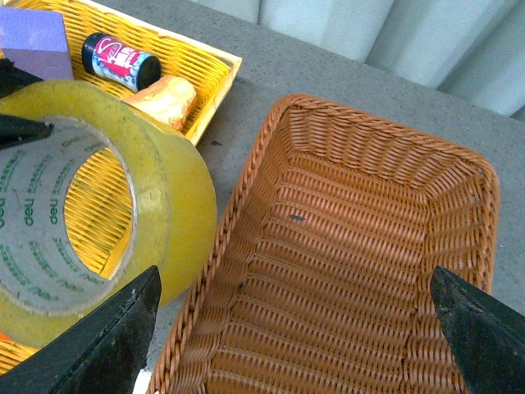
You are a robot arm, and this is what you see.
(1) Which of the image's two halves, left or right, should you print if you want the tape @ 164,180 in the print?
Solution: left
(2) Nudging the tape @ 164,180 sideways with fingers on its left side in the camera's view: away from the gripper or toward the gripper?
Solution: toward the gripper
